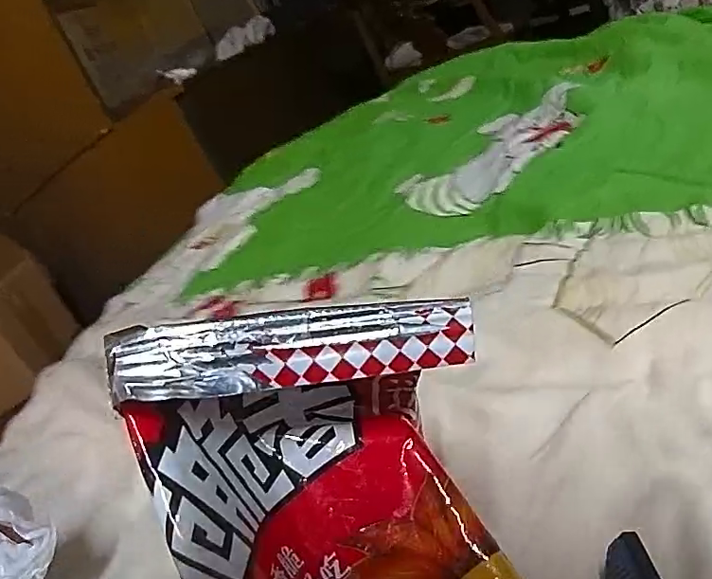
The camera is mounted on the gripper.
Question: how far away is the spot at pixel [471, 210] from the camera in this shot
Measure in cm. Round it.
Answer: 30 cm

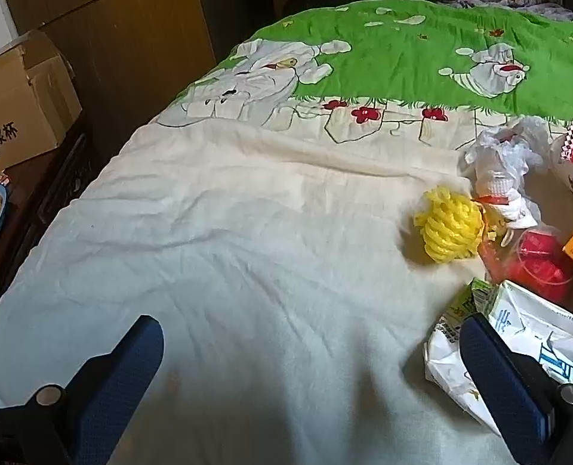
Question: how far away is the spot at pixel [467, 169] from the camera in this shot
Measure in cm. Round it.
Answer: 26 cm

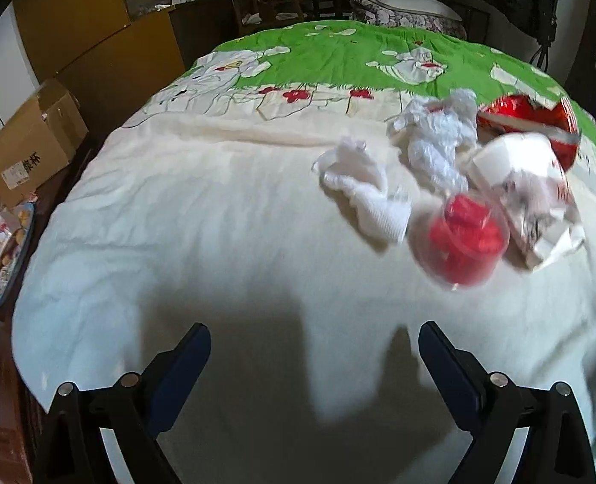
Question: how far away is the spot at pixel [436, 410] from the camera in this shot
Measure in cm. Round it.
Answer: 10 cm

